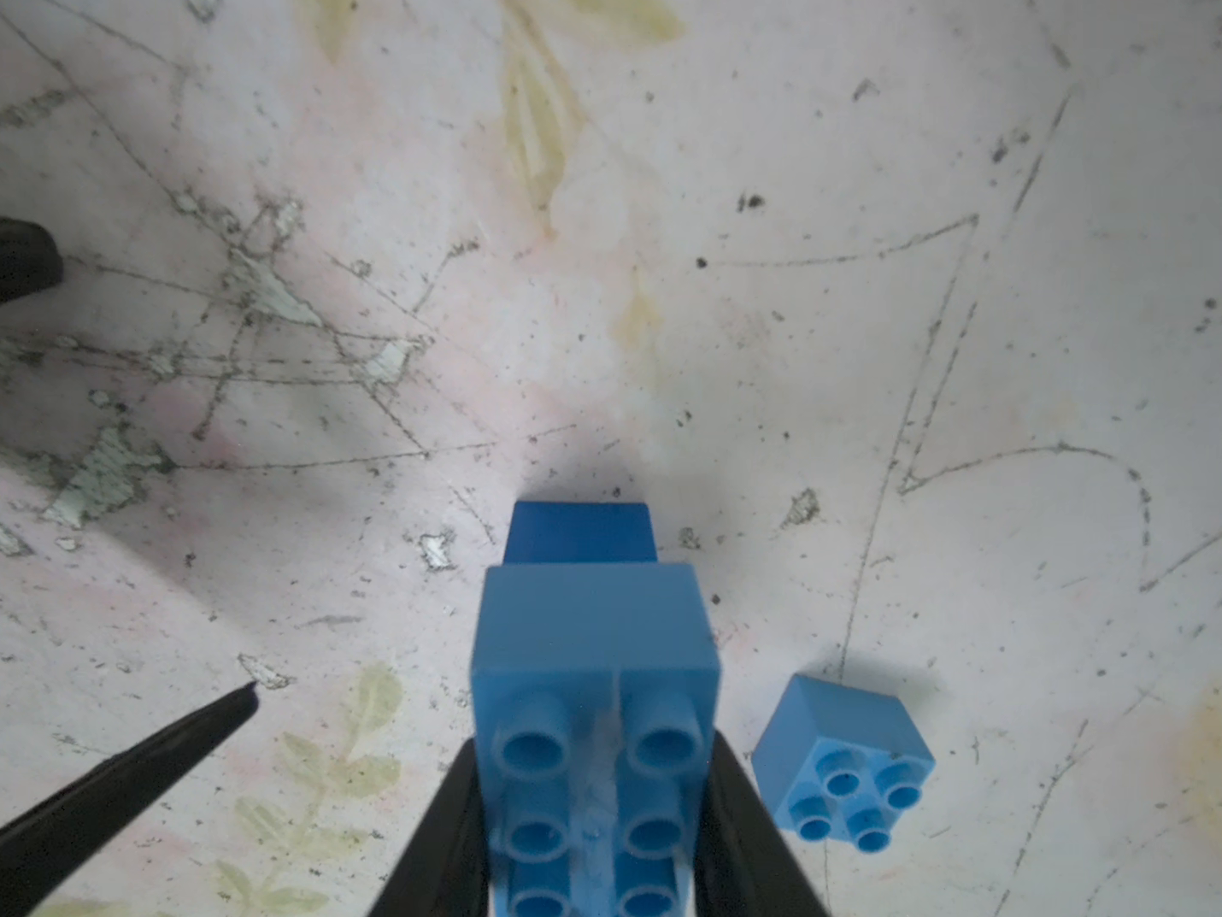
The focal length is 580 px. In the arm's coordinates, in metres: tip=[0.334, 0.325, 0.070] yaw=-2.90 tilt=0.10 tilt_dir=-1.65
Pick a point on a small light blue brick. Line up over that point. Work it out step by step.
Small light blue brick: pixel (843, 763)
Where the gripper would land: (587, 770)
Offset right in the picture ≈ 0.063 m
Offset up in the picture ≈ -0.035 m
Picture right, in the arm's axes = (cos(yaw), sin(yaw)) = (cos(-2.90), sin(-2.90)) = (-0.971, -0.239)
Picture up, in the arm's axes = (-sin(yaw), cos(yaw)) = (0.239, -0.971)
Move = offset right · picture right + offset up · picture up = 0.063 · (-0.971, -0.239) + (-0.035) · (0.239, -0.971) = (-0.070, 0.019) m
New position = tip + move = (0.334, 0.325) + (-0.070, 0.019) = (0.264, 0.344) m
Length of the move = √((-0.070)² + 0.019²) = 0.073 m
Lined up already (within 0.02 m)? 0.073 ≥ 0.02, so no
